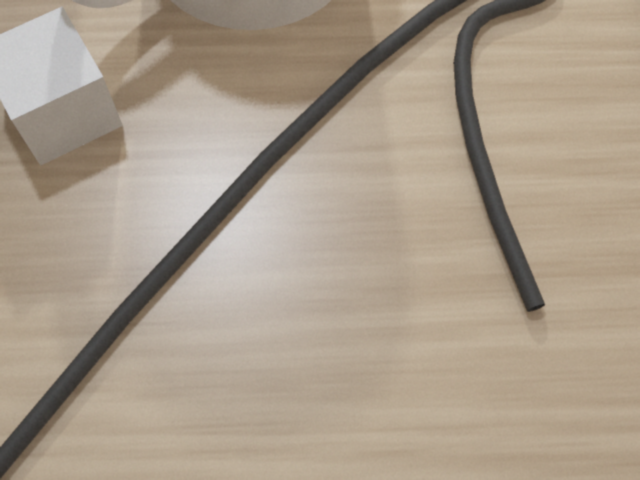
> depth from camera for the block at pixel (53, 87)
Maybe 26.1 cm.
> What is the depth value of point (351, 357)?
I'd say 26.1 cm.
> Give me the depth of point (17, 443).
Somewhere near 24.5 cm.
